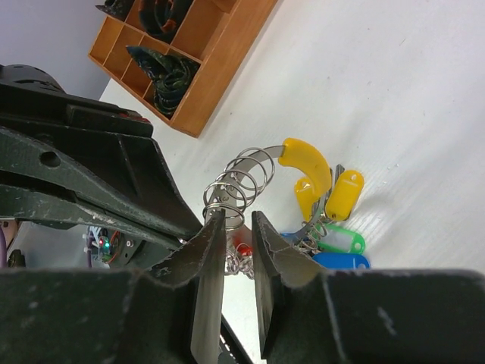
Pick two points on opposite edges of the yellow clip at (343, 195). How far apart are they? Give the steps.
Physical size ≈ 4.8 cm
Opposite edges: (332, 219), (356, 171)
Apparent size = √((356 − 332)² + (219 − 171)²) = 54 px
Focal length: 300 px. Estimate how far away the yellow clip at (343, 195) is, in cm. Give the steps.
Distance from the camera = focal length × physical size ÷ apparent size = 300 × 4.8 ÷ 54 = 26.7 cm
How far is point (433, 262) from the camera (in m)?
0.220
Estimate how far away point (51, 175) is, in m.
0.139
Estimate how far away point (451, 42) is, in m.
0.243
